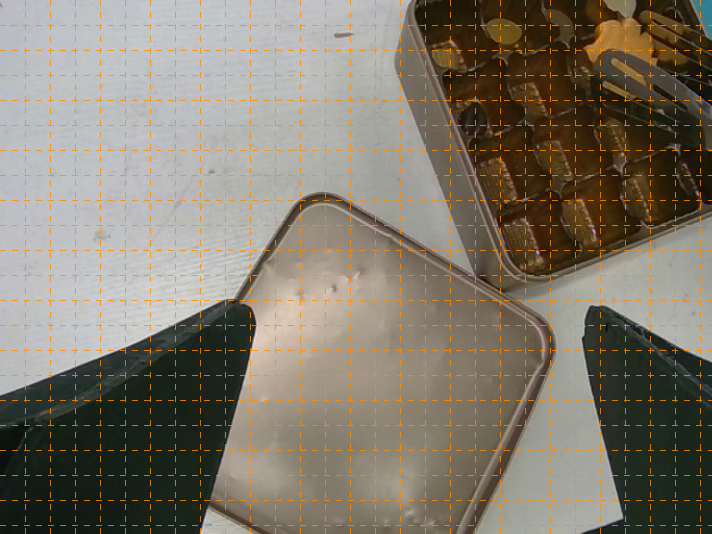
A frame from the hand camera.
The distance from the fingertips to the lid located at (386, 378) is 20 centimetres.
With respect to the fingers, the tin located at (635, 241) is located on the right.
